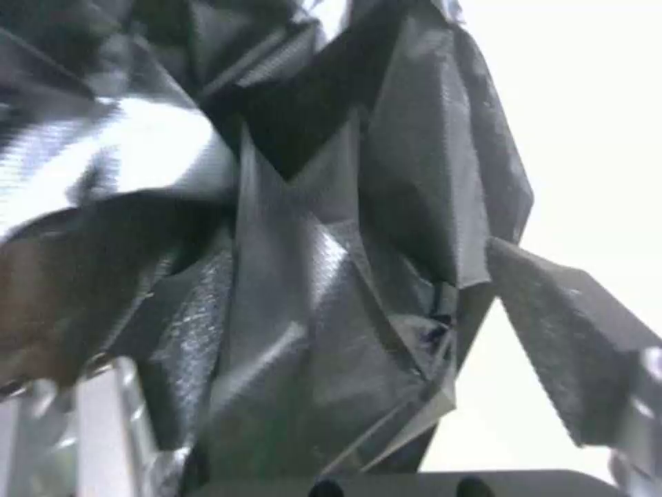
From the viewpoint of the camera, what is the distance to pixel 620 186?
9.25 inches

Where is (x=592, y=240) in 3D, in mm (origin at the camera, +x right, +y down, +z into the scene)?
(188, -5, 238)

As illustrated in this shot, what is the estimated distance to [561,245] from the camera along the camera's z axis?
23.9 centimetres

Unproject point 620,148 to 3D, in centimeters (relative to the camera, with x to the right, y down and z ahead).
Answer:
(20.4, -5.3, 23.4)

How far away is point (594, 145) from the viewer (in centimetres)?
23.3

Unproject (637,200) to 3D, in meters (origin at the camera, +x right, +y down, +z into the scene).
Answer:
(0.219, -0.026, 0.237)

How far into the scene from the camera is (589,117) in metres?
0.233

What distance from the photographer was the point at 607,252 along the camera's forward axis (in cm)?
24.0

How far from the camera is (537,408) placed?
26.1 cm

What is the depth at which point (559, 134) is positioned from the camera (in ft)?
0.772

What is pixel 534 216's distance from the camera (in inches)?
9.38

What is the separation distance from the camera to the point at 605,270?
242 mm
